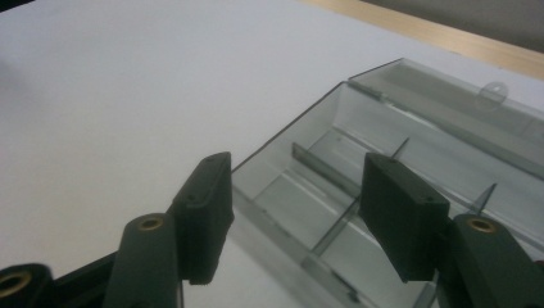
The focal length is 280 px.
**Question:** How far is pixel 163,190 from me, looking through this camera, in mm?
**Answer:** 210 mm.

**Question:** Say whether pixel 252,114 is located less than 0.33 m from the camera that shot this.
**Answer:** Yep.

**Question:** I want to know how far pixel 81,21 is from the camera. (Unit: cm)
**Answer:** 38.3 cm.

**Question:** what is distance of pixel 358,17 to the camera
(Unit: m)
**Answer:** 0.405 m.

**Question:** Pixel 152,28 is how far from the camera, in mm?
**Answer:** 361 mm.

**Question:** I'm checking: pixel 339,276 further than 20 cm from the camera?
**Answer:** Nope.

